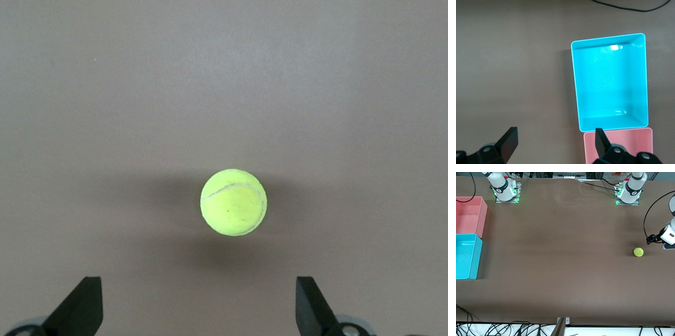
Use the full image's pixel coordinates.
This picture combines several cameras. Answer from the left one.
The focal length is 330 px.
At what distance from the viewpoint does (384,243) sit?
362mm

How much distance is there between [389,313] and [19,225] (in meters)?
0.429

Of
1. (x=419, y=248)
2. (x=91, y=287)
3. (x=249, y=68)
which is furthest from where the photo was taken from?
(x=419, y=248)

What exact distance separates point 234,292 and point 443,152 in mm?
272

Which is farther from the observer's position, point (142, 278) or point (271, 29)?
point (142, 278)

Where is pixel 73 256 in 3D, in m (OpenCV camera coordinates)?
(-0.172, 0.101, 0.374)

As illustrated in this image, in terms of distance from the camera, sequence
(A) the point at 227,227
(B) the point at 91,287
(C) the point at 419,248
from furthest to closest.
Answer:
(C) the point at 419,248 > (A) the point at 227,227 > (B) the point at 91,287

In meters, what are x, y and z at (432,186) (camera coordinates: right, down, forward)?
(0.223, 0.019, 0.352)

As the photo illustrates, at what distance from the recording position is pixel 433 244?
1.185 feet

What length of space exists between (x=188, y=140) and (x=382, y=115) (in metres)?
0.205

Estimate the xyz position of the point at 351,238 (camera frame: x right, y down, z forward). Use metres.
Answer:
(0.140, 0.077, 0.362)

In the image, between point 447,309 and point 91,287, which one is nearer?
point 91,287

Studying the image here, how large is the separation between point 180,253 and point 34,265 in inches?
6.71

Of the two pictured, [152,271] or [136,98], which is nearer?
[136,98]

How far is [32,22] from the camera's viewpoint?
1.099 ft

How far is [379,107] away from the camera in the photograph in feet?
1.117

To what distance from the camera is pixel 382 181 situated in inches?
13.86

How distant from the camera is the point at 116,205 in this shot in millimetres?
363

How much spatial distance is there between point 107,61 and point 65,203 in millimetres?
163

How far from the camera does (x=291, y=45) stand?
333 mm

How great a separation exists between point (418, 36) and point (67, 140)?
0.383 m

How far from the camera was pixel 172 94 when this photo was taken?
343 millimetres

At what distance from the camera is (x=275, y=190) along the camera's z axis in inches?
14.03
